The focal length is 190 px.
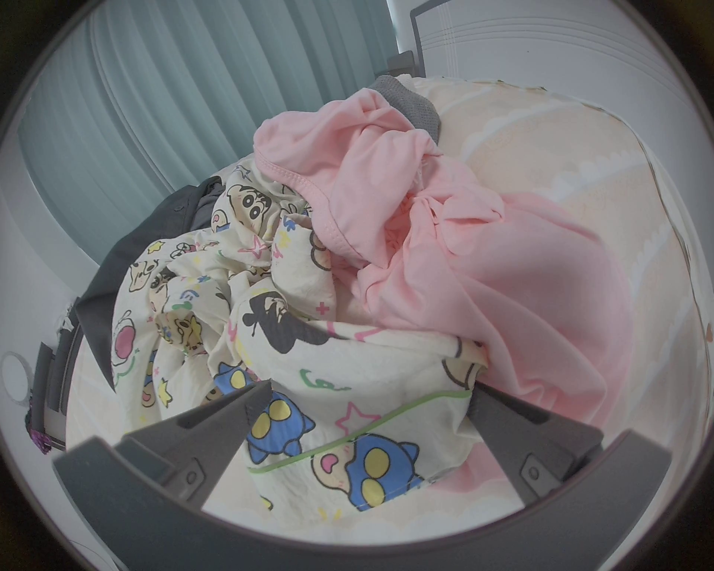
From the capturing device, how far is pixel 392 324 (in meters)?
0.09

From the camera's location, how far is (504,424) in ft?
0.16

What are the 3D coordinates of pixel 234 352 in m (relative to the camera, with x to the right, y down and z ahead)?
(-0.071, 0.040, 0.097)

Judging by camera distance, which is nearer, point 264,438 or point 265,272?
point 264,438

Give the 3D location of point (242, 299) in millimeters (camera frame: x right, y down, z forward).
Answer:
(-63, 8, 97)

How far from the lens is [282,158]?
11.8 centimetres

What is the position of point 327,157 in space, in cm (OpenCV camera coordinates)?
(-1.9, -8.7, 11.6)

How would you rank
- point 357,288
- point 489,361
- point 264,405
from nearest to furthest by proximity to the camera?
point 489,361
point 264,405
point 357,288

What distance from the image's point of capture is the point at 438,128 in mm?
152

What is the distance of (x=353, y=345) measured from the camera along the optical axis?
6.9 centimetres

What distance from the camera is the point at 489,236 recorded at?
0.249ft

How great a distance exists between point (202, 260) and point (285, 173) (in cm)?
9.4

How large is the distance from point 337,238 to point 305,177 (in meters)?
0.06

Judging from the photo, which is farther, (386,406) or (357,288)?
(357,288)

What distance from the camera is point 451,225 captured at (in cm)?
8.9

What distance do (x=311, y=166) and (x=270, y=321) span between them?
10.6cm

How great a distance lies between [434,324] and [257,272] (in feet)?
0.39

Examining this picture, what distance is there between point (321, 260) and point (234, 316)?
0.188 ft

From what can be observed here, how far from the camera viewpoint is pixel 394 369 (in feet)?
0.22

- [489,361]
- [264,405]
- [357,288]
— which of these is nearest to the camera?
[489,361]

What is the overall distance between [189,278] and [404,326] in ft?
0.50

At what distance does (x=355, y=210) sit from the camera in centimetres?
9.7
